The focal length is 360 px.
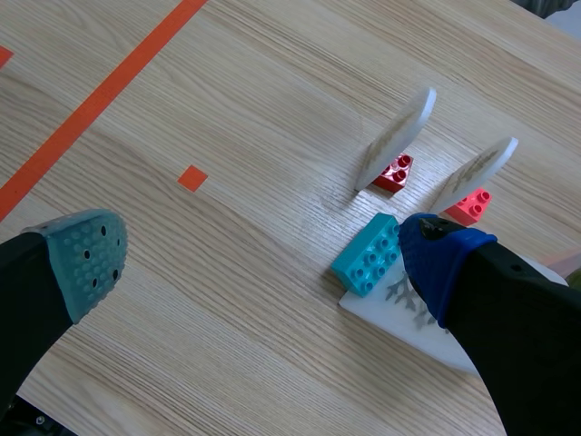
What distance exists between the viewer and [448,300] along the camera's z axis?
0.094 meters

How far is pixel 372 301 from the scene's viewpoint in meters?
0.282

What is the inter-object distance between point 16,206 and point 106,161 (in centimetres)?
8.0

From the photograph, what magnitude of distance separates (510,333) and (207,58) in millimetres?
362

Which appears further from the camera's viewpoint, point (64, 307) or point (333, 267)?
point (333, 267)

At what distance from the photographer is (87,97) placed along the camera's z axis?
32.8 centimetres

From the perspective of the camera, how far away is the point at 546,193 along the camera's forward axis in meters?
0.362

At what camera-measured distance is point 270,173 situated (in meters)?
0.331

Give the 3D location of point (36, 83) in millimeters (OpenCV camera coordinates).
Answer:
(-241, -124, 325)

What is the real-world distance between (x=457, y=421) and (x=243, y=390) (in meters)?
0.179

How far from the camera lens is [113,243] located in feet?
0.342

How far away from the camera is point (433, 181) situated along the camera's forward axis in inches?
13.76

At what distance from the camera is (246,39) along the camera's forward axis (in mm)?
367

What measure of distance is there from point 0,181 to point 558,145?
544mm

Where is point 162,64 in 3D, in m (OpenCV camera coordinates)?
(-0.132, -0.149, 0.347)

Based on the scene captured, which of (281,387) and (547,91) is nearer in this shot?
(281,387)

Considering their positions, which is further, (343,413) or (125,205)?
(125,205)

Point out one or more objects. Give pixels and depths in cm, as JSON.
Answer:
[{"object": "cyan brick", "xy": [368, 257], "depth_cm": 28.1}]
